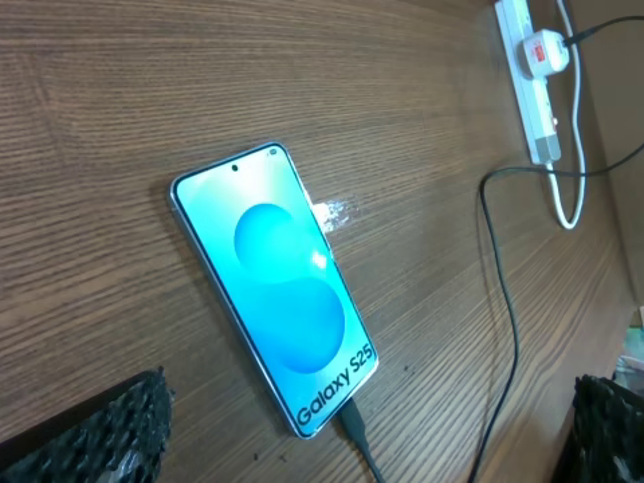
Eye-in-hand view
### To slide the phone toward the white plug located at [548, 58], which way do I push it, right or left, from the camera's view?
right

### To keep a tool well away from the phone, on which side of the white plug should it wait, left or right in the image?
right

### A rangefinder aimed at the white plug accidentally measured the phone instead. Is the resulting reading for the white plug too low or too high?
too low

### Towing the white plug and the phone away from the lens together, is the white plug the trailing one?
no

